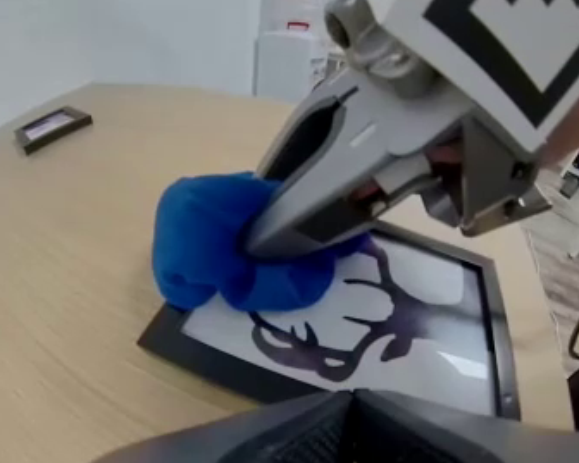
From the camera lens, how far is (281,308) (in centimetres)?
14.2

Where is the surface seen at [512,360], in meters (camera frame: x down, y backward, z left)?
(0.078, -0.109, -0.135)

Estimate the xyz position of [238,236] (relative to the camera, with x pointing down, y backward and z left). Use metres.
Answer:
(0.003, -0.141, 0.027)

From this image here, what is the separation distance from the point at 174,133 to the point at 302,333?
1.054 feet

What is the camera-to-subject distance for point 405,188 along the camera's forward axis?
0.102 m

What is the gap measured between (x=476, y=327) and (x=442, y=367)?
0.043 meters

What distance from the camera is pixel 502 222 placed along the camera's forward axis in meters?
0.122

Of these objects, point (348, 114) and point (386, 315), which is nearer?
point (348, 114)

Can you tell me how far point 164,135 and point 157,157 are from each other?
65 millimetres

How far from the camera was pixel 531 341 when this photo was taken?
0.126m

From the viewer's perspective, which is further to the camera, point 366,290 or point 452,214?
point 366,290

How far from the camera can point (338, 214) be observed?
0.107m

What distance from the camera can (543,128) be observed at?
0.188 feet

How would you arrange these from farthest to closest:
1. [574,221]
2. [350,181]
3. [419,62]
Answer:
[574,221] → [350,181] → [419,62]

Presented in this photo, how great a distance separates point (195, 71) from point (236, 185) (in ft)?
3.641

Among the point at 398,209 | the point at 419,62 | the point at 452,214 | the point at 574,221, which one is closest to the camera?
the point at 419,62

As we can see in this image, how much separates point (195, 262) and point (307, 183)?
0.073 meters

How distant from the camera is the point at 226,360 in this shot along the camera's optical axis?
0.119m

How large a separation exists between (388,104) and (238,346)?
0.421ft

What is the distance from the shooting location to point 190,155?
0.960 feet

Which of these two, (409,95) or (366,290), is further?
(366,290)

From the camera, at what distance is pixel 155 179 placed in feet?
0.836

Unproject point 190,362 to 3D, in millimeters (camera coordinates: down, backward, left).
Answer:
(63, -118, 51)
